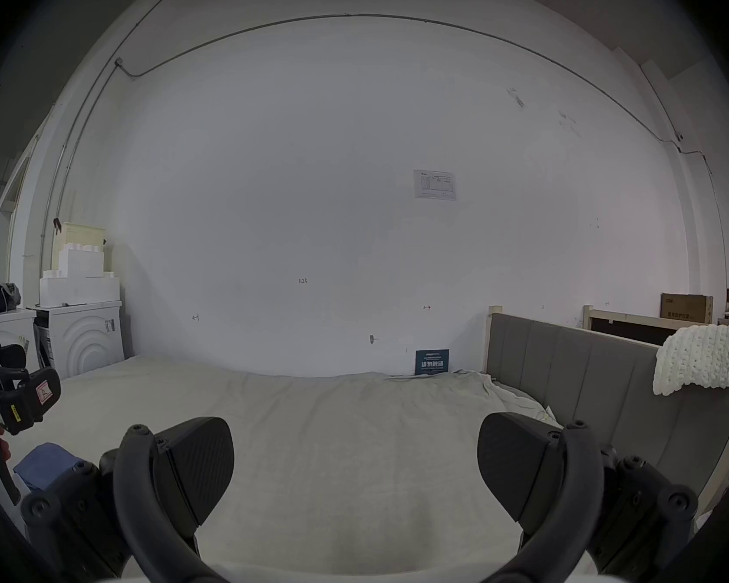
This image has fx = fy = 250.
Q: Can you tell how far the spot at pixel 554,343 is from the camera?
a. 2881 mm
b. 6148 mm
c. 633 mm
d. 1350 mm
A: c
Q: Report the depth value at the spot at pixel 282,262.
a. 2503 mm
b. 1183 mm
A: b
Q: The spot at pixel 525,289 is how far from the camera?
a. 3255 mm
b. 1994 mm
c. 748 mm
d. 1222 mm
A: d
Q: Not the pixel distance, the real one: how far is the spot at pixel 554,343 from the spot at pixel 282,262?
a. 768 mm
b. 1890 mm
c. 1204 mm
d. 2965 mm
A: c
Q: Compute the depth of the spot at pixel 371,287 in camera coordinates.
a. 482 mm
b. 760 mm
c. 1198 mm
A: c
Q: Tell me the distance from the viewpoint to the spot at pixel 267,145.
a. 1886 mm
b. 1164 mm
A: b
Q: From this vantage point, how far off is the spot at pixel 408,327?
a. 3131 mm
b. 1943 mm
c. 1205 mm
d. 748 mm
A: c
